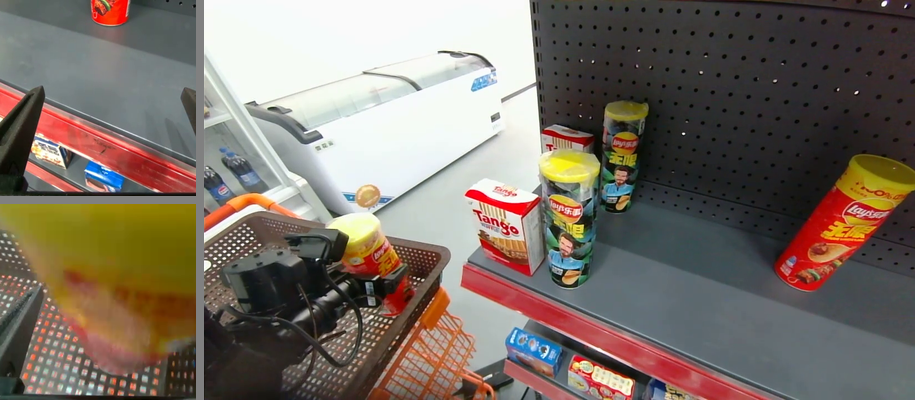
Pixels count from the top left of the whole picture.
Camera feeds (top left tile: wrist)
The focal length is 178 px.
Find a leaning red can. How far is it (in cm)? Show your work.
Pixel: (110, 12)
Edge pixels: (91, 12), (127, 12)
Size in the image = 127 - 91 = 36 px
Real size ≈ 6.0 cm
Depth = focal length * real size / size in the image = 178 * 6.0 / 36 = 29.7 cm
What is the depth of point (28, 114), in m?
0.094
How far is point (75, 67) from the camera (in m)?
0.227
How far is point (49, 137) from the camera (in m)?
0.201
